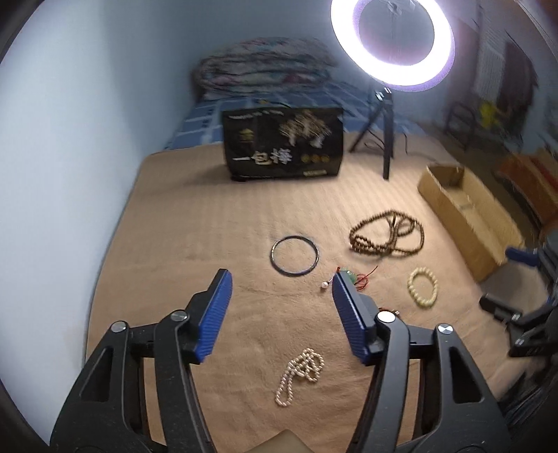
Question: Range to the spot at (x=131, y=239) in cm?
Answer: 32.6 centimeters

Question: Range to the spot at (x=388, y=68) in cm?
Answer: 30.7 centimeters

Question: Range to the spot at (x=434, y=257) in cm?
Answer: 28.9 centimeters

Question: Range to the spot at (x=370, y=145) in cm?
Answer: 54.4 centimeters

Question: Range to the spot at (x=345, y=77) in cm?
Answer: 135.3 centimeters

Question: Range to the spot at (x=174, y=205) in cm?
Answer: 38.7 centimeters

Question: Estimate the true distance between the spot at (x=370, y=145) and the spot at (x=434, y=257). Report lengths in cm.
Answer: 37.4 centimeters

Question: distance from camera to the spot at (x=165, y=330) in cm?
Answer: 6.3 centimeters

